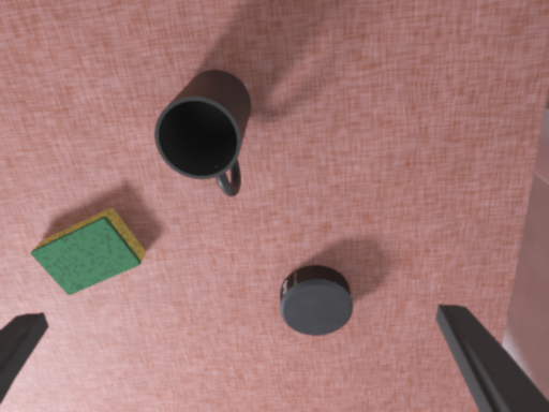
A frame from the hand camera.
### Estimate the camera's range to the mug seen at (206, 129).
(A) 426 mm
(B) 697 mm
(A) 426 mm

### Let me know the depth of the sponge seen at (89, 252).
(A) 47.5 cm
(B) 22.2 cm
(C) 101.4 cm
(A) 47.5 cm

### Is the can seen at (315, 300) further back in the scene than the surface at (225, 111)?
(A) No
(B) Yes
(B) Yes

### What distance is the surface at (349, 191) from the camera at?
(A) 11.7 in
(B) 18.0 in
(B) 18.0 in

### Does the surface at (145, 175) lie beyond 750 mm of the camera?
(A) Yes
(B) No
(B) No

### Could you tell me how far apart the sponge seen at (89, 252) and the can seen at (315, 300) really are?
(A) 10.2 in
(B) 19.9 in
(A) 10.2 in

